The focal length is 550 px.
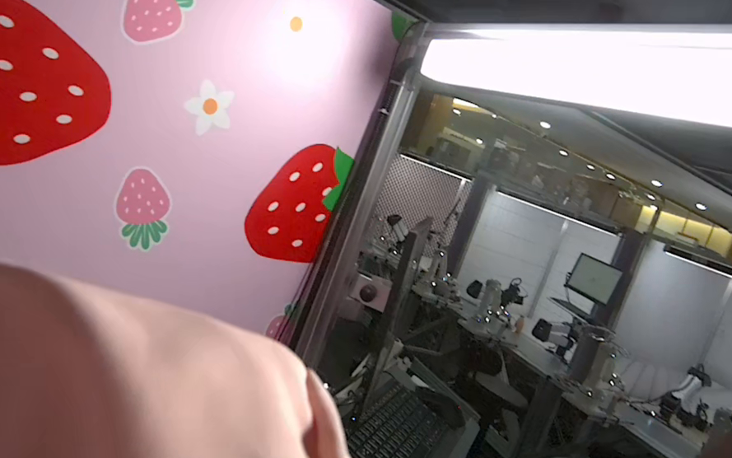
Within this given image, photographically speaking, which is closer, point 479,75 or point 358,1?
point 479,75

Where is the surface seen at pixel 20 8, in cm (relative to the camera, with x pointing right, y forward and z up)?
(-35.8, 50.7, 21.2)

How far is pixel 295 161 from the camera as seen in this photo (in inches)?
28.75

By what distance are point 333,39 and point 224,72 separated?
154mm

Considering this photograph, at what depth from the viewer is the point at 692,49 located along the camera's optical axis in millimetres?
456

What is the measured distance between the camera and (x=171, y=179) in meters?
0.647

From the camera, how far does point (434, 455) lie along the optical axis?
36.59 inches

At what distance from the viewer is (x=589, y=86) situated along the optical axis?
52.7 centimetres

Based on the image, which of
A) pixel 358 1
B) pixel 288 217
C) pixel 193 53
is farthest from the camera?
pixel 288 217

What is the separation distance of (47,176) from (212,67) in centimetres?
22.2

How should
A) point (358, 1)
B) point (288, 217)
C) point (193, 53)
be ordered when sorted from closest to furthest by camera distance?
point (193, 53), point (358, 1), point (288, 217)

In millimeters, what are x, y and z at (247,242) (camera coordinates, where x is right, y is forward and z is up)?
(-164, 730, -16)

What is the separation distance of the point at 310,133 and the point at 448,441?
565 millimetres

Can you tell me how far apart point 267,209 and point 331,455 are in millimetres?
648

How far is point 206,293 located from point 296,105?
0.856 feet

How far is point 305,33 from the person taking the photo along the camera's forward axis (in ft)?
2.226

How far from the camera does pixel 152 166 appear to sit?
0.629 metres

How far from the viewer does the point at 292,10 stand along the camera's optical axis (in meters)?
0.660

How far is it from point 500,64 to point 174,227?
0.422 m

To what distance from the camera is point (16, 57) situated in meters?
0.518

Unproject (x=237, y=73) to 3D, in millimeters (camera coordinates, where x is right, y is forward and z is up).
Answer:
(-161, 648, 178)

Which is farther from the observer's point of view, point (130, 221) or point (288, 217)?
point (288, 217)
